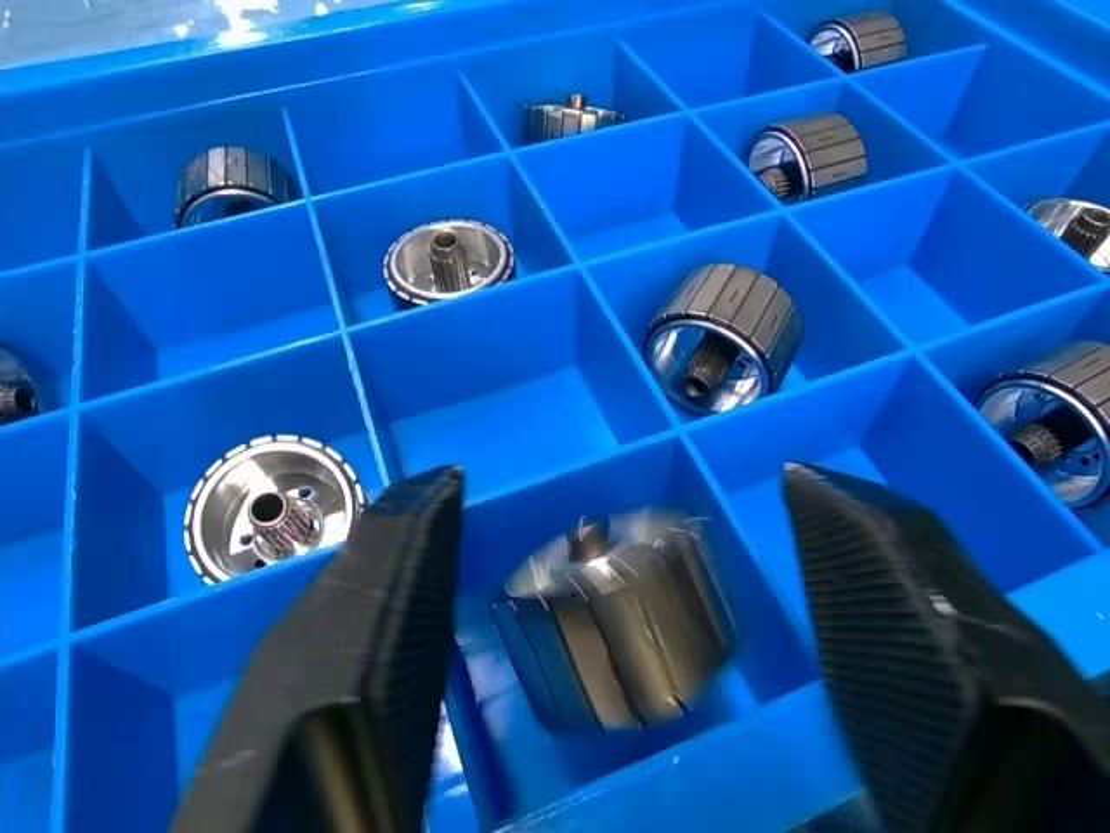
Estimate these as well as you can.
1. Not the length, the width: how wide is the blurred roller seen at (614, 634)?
For the blurred roller seen at (614, 634), the width is 0.036 meters.
